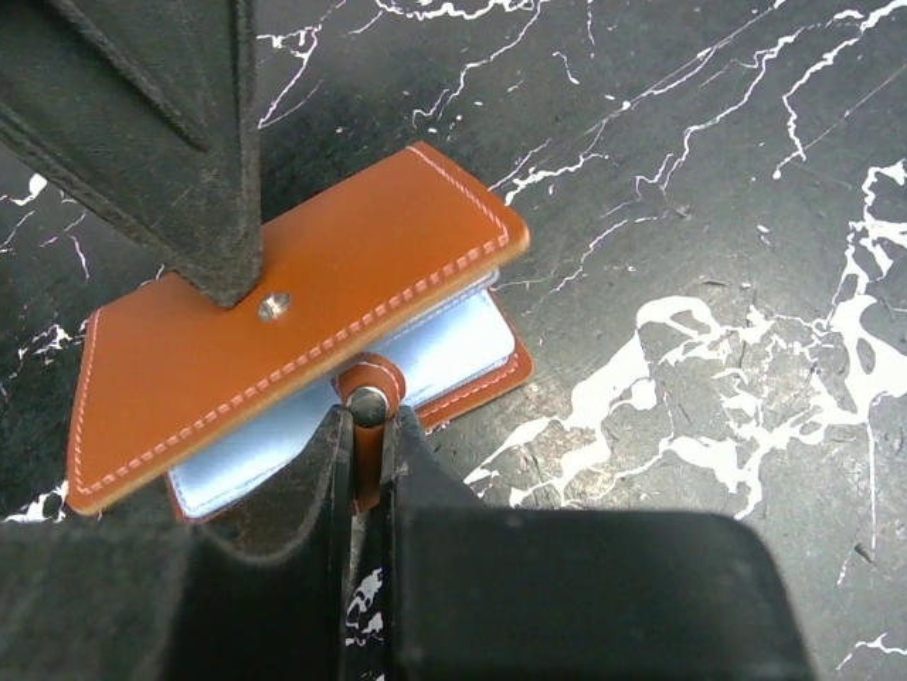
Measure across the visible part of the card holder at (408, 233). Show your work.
Real span ≈ 10.7 cm
Edges: (69, 428), (479, 183)
Apparent span = √((479 - 69)² + (428 - 183)²) = 478 px
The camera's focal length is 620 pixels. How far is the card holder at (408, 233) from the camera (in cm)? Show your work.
Depth = focal length × real span / apparent span = 620 × 10.7 / 478 = 13.9 cm
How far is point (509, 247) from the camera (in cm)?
12.8
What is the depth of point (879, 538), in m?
0.152
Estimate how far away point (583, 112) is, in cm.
18.7
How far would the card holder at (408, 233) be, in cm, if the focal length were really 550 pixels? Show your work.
Depth = focal length × real span / apparent span = 550 × 10.7 / 478 = 12.3 cm
